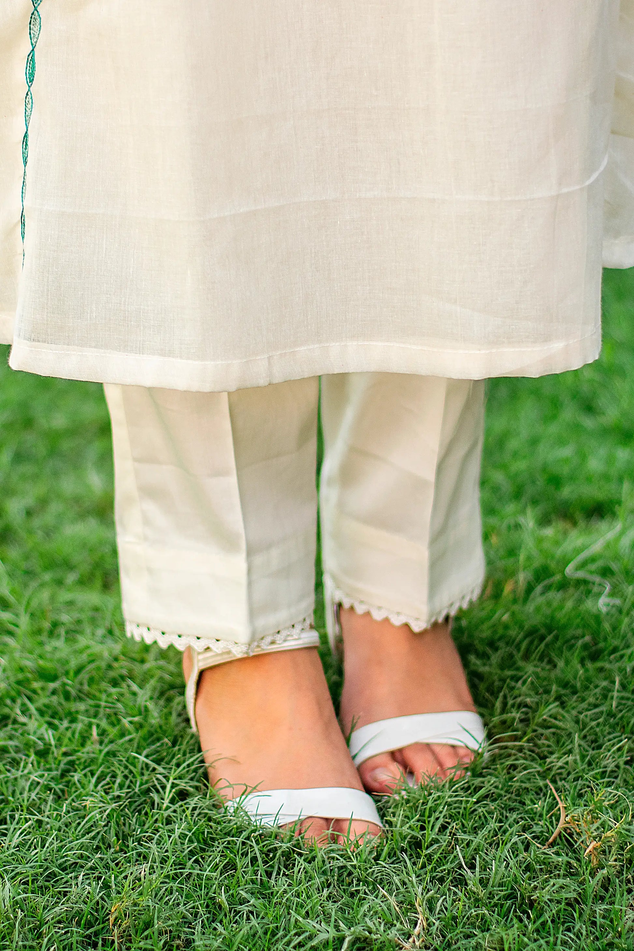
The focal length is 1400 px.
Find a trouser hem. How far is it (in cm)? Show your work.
Position in the image: (230, 647)
Edge pixels: (127, 636), (318, 640)
Size in pixels = √((318 − 127)² + (640 − 636)²) = 191 px
Real size ≈ 16.2 cm
Depth = focal length × real size ÷ size in pixels = 1400 × 16.2 ÷ 191 = 118.7 cm
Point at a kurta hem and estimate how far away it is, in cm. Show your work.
Position in the image: (304, 365)
Edge pixels: (13, 365), (599, 351)
Size in pixels = √((599 − 13)² + (365 − 351)²) = 586 px
Real size ≈ 42.8 cm
Depth = focal length × real size ÷ size in pixels = 1400 × 42.8 ÷ 586 = 102.3 cm
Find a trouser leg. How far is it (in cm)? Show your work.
Position in the image: (216, 512)
Edge pixels: (212, 394), (216, 647)
Size in pixels = √((216 − 212)² + (647 − 394)²) = 253 px
Real size ≈ 20.8 cm
Depth = focal length × real size ÷ size in pixels = 1400 × 20.8 ÷ 253 = 115.1 cm
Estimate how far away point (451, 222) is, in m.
1.003
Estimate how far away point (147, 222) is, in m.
0.984
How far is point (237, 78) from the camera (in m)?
0.960
